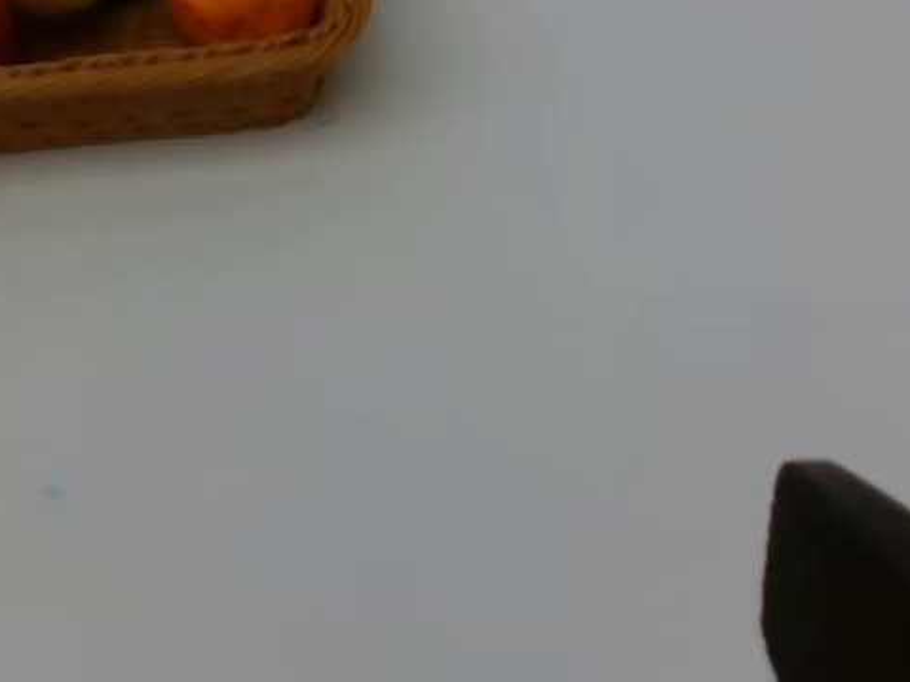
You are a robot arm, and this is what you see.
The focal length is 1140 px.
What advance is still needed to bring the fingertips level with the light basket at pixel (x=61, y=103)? 39.0 centimetres.
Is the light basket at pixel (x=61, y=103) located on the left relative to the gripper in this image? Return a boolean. True
